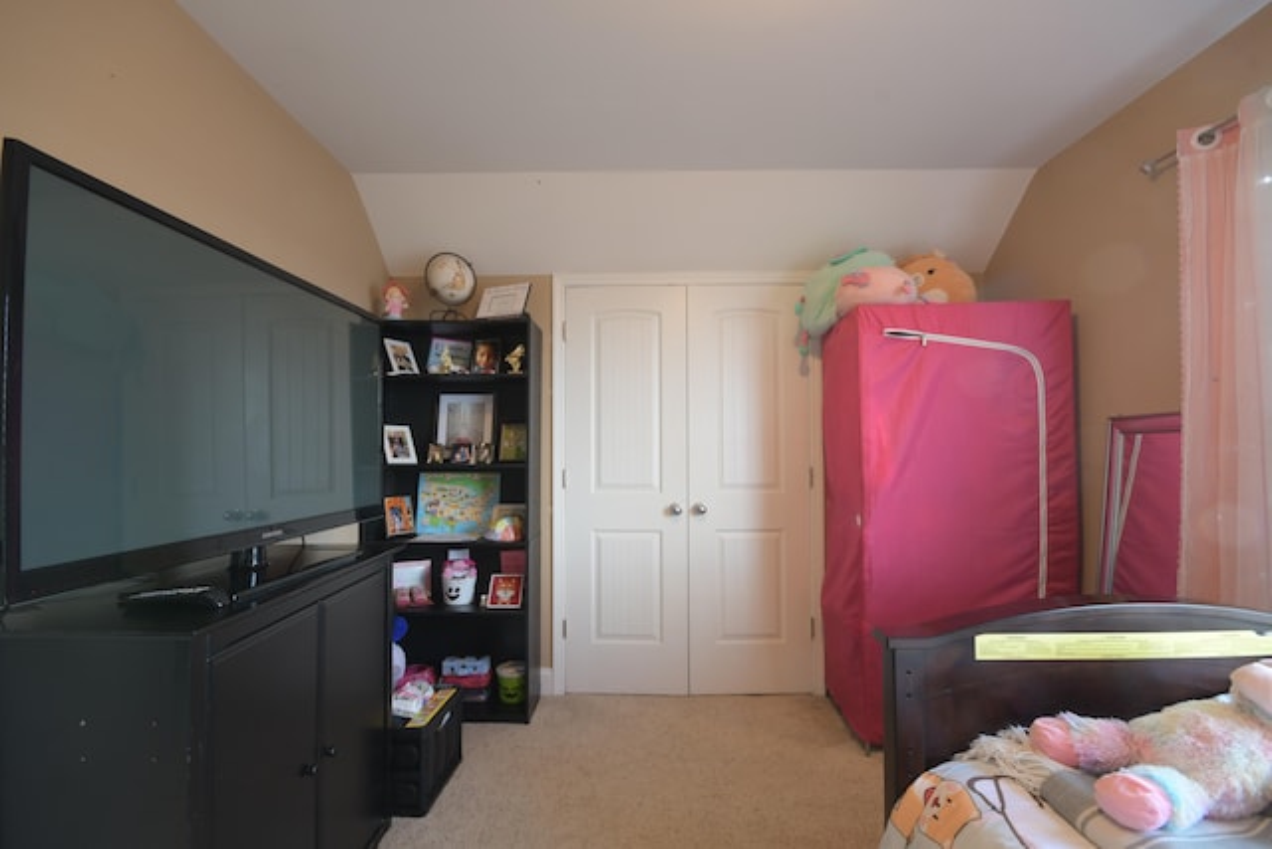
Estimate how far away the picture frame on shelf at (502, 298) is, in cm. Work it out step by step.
Edge pixels: (478, 303), (528, 298)
Actual size parallel to the image plane ≈ 23.3 cm
Apparent size = sqrt((528 - 478)^2 + (303 - 298)^2) = 50 px
Focal length ≈ 540 px
Distance from the camera = focal length * actual size / apparent size = 540 * 23.3 / 50 = 251.6 cm
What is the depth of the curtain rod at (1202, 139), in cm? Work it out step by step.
Edge pixels: (1142, 174), (1237, 120)
Actual size parallel to the image plane ≈ 35.8 cm
Apparent size = sqrt((1237 - 1142)^2 + (174 - 120)^2) = 109 px
Distance from the camera = focal length * actual size / apparent size = 540 * 35.8 / 109 = 177.4 cm
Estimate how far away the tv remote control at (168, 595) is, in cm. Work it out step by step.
Edge pixels: (121, 595), (228, 598)
Actual size parallel to the image plane ≈ 20.7 cm
Apparent size = sqrt((228 - 121)^2 + (598 - 595)^2) = 107 px
Distance from the camera = focal length * actual size / apparent size = 540 * 20.7 / 107 = 104.5 cm
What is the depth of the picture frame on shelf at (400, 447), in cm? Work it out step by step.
Edge pixels: (400, 424), (400, 465)
Actual size parallel to the image plane ≈ 17.9 cm
Apparent size = 465 - 424 = 41 px
Distance from the camera = focal length * actual size / apparent size = 540 * 17.9 / 41 = 235.8 cm
